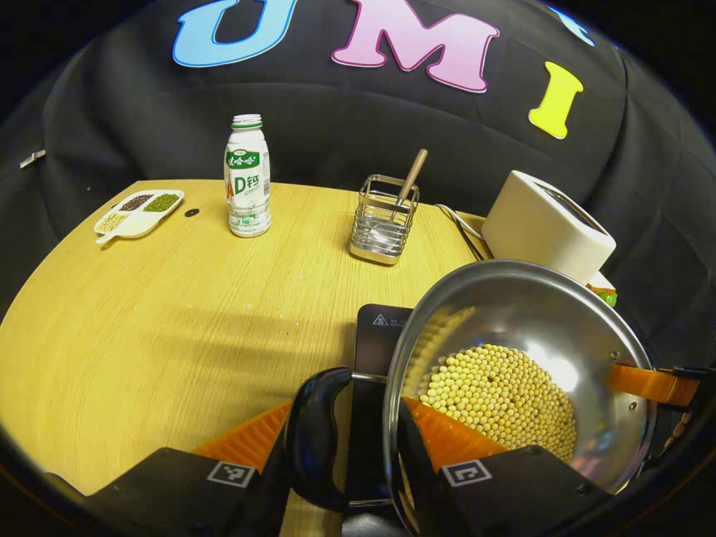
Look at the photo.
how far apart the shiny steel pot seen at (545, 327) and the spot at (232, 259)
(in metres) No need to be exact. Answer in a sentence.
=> The estimated distance from the spot at (232, 259) to the shiny steel pot seen at (545, 327) is 0.40m.
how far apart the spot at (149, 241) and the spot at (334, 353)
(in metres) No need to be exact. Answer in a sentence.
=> The estimated distance from the spot at (334, 353) to the spot at (149, 241) is 0.36m.
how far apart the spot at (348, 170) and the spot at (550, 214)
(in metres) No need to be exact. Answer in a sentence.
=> The estimated distance from the spot at (550, 214) to the spot at (348, 170) is 0.45m.
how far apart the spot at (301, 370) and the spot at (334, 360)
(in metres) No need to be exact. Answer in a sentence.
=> The estimated distance from the spot at (334, 360) to the spot at (301, 370) is 0.03m.
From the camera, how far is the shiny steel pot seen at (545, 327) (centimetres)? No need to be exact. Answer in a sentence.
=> The shiny steel pot seen at (545, 327) lies at roughly 23cm from the camera.
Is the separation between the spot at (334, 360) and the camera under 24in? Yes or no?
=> yes
